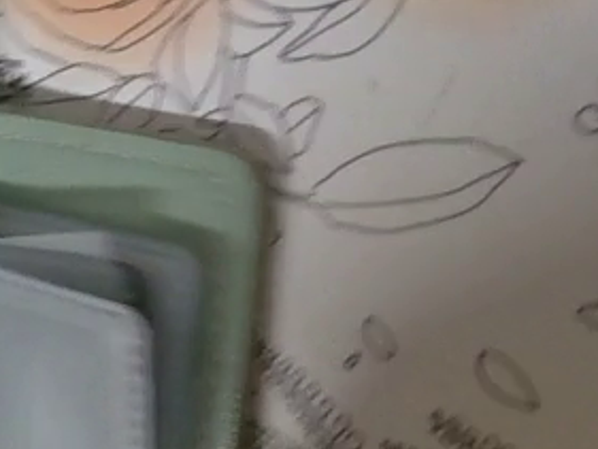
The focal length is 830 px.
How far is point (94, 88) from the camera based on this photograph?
97 mm

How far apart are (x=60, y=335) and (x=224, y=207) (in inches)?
0.90

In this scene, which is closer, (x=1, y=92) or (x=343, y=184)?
(x=343, y=184)

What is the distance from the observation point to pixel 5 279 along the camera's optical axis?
93mm

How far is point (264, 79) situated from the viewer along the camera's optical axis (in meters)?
0.09

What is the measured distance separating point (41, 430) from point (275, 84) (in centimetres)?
4.8

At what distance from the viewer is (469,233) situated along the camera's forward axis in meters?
0.08

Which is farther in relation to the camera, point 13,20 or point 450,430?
point 13,20

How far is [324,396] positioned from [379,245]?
0.02 metres

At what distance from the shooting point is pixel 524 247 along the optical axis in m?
0.08

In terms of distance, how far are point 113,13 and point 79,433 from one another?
0.154 ft

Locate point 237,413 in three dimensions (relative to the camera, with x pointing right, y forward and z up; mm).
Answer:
(-7, 93, -22)

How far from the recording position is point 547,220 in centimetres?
7.5

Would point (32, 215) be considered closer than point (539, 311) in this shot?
No

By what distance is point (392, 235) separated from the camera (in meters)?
0.08

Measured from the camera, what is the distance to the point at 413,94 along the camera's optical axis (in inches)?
3.12

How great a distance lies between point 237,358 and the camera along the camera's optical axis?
0.302ft

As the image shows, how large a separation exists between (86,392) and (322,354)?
27 millimetres

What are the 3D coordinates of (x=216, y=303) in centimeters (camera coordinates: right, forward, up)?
(-0.9, 9.2, -0.9)

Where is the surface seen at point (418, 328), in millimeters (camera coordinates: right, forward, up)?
(12, 81, -10)
